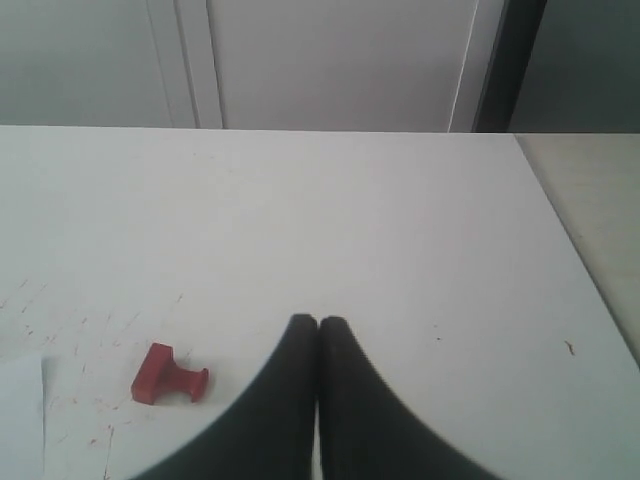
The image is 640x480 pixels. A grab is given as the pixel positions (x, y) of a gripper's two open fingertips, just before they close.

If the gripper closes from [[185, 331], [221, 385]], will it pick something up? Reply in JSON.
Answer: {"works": false, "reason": "slips"}

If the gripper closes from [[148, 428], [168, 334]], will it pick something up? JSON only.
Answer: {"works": true}

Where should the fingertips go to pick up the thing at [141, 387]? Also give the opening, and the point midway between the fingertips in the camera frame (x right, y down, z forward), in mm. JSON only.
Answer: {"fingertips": [[143, 420], [183, 343]], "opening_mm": 69, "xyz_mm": [-125, 130, 402]}

